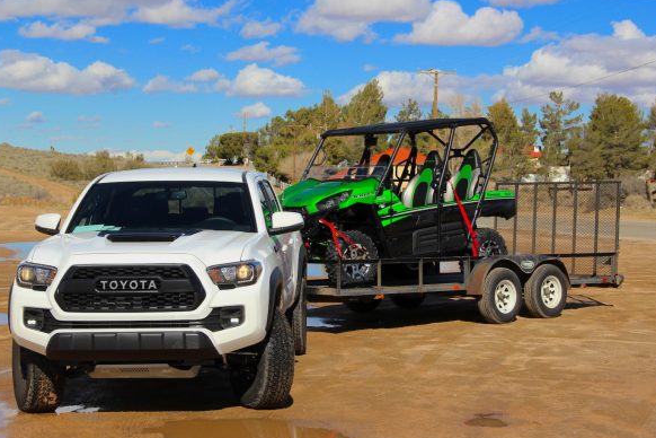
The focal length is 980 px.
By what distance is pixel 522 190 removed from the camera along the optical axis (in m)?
16.2

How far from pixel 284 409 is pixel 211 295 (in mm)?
1380

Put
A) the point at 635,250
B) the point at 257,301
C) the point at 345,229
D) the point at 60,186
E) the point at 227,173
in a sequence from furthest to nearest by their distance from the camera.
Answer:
the point at 60,186
the point at 635,250
the point at 345,229
the point at 227,173
the point at 257,301

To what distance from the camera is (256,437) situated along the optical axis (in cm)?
712

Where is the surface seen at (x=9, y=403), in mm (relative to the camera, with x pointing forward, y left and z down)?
(8219, 2679, 1551)

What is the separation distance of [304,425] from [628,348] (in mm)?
5066

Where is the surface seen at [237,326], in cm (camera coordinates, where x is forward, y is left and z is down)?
(723, 67, 79)

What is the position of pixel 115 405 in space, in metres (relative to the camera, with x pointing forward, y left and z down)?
(8.19, 1.78, 1.56)

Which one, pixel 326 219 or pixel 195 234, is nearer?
pixel 195 234

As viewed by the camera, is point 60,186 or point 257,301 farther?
point 60,186

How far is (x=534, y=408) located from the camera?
26.6 feet

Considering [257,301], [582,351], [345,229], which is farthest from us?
[345,229]

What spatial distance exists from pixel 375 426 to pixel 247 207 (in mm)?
2376

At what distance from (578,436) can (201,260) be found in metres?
3.06

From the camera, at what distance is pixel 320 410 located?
7.98 m

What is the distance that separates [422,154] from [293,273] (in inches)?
197

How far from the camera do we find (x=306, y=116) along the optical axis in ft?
262

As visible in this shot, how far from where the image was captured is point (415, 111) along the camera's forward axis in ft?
230

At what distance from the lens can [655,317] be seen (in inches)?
538

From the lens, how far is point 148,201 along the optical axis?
8.80 meters

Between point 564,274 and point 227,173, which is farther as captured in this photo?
point 564,274

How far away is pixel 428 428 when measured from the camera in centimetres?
741

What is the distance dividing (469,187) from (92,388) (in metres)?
6.51
